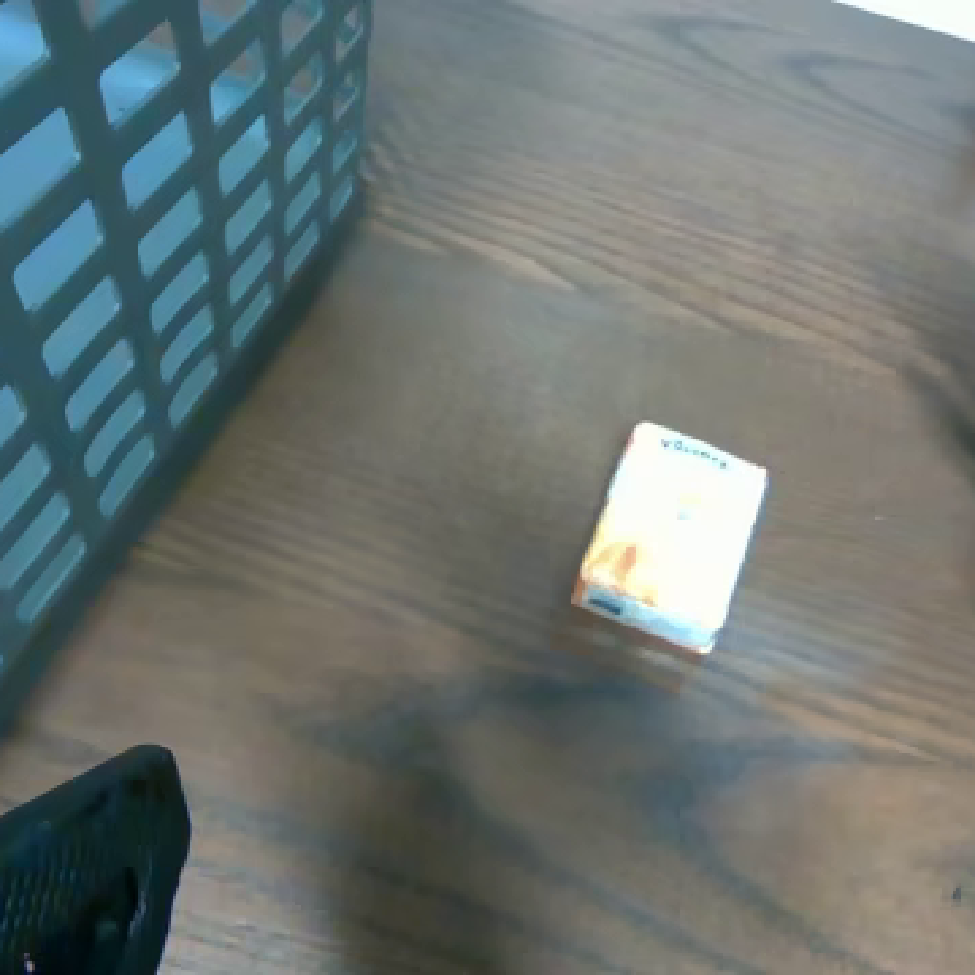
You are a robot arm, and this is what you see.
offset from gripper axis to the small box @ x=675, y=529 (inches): right by 1 / down by 3
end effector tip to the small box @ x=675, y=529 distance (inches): 9
